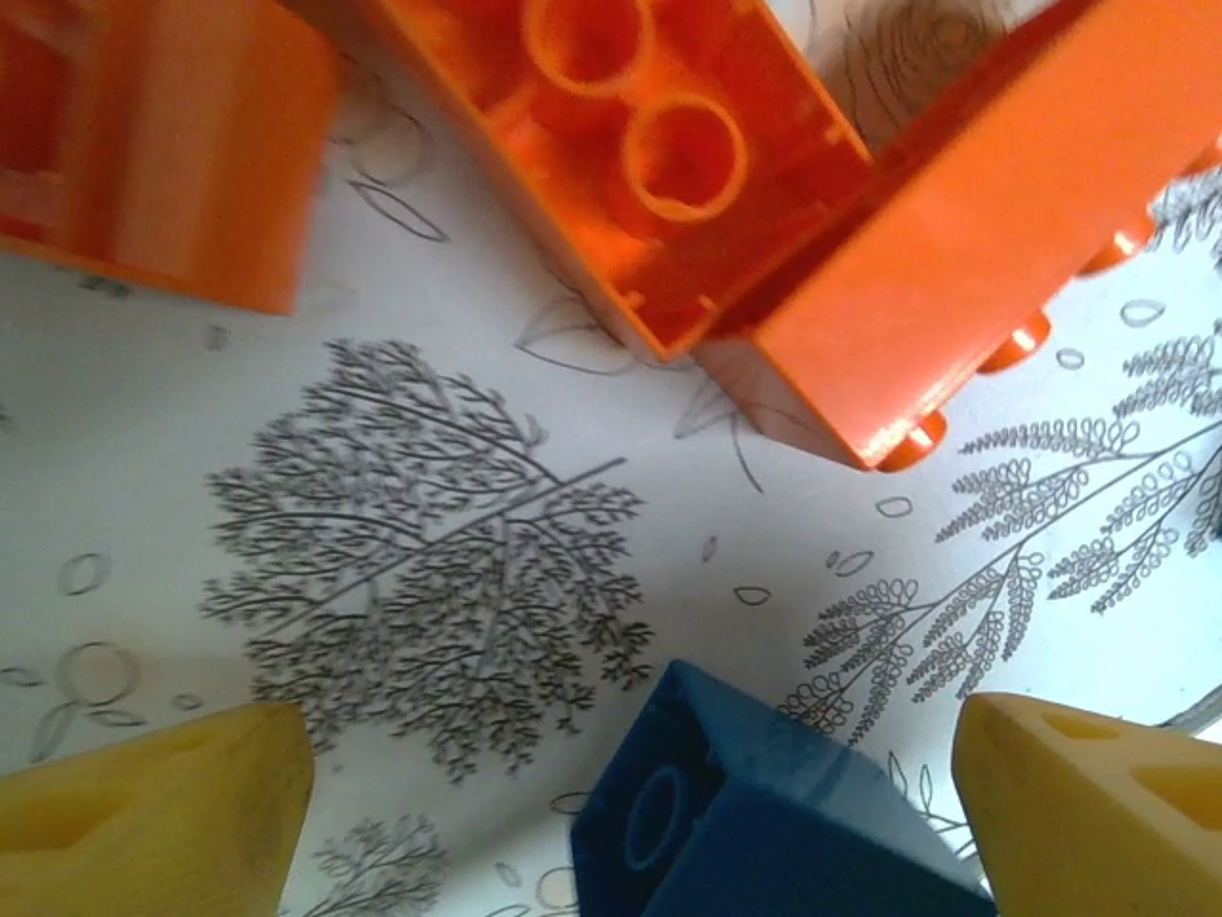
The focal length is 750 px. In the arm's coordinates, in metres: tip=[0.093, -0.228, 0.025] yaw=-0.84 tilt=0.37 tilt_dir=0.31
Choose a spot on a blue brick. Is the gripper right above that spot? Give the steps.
Blue brick: at (764, 826)
Going straight down, the gripper lands at: (631, 732)
Gap right in the picture: about 0.010 m
Gap up in the picture: about -0.001 m
Picture right, in the arm's axes = (cos(yaw), sin(yaw)) = (cos(-0.84), sin(-0.84)) = (0.667, -0.745)
Picture up, in the arm's axes = (-sin(yaw), cos(yaw)) = (0.745, 0.667)
Move = gap right * picture right + gap up * picture up = 0.010 * (0.667, -0.745) + (-0.001) * (0.745, 0.667) = (0.006, -0.008) m
Target = tip + move = (0.093, -0.228) + (0.006, -0.008) = (0.099, -0.236) m
Length of the move = sqrt(0.006^2 + (-0.008)^2) = 0.010 m
Lined up (within 0.02 m)? 0.010 < 0.02, so yes
